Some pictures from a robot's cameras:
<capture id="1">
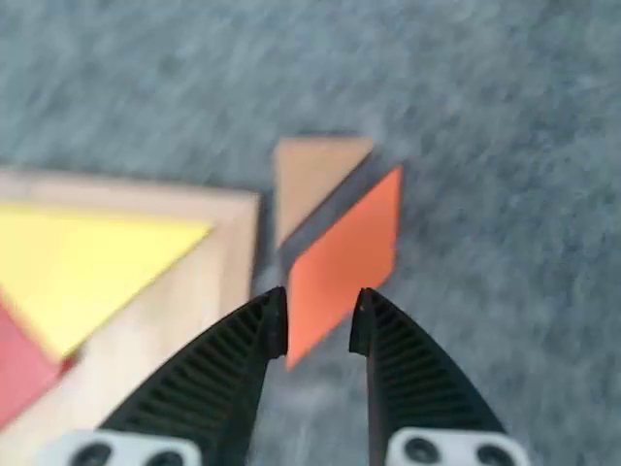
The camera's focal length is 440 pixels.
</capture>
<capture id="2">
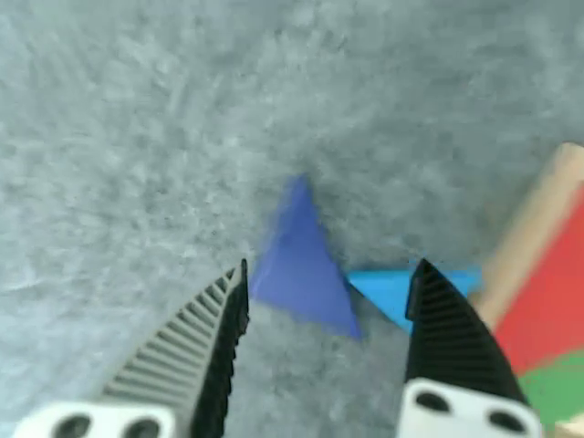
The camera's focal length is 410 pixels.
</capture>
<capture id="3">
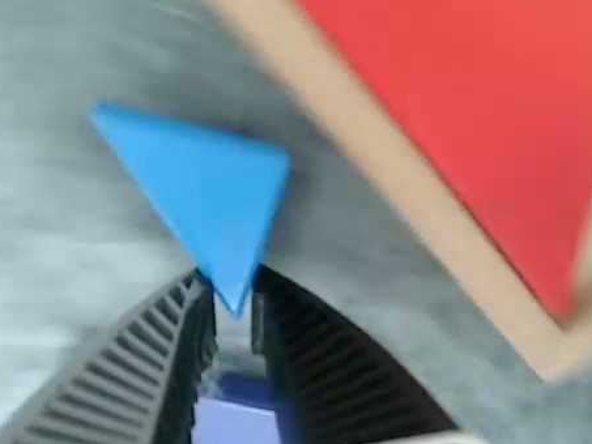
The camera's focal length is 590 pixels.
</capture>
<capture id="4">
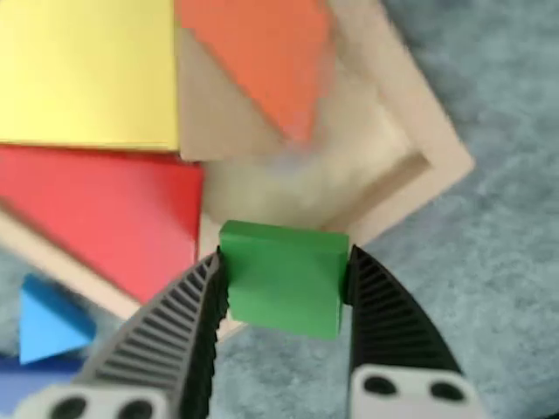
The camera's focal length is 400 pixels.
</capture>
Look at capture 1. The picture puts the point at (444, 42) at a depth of 15.5 cm.
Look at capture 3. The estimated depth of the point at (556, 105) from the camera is 10.0 cm.
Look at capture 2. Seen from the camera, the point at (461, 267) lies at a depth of 14.8 cm.
